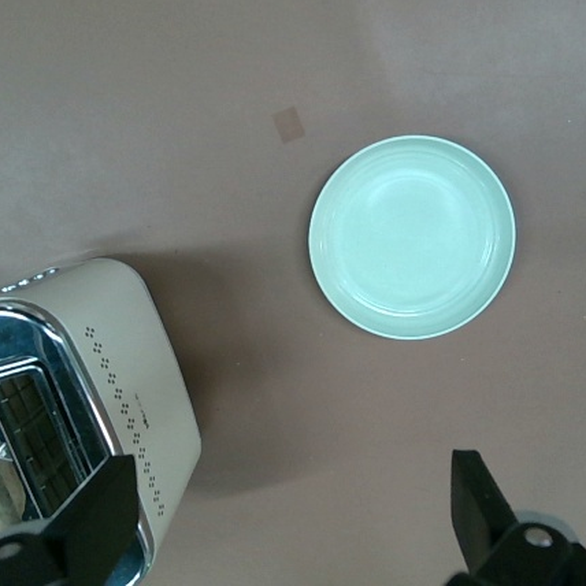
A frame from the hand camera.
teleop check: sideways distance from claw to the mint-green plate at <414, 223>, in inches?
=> 3.6 in to the right
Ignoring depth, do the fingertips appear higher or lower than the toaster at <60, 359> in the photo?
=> lower
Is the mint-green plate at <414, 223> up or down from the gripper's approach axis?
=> up
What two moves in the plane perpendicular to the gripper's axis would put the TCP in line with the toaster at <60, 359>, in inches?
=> 7.0 in to the left, 0.9 in down
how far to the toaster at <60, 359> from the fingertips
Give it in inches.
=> 10.6 in
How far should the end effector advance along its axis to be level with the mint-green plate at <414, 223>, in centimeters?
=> 36.8 cm
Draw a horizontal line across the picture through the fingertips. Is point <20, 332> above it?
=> yes
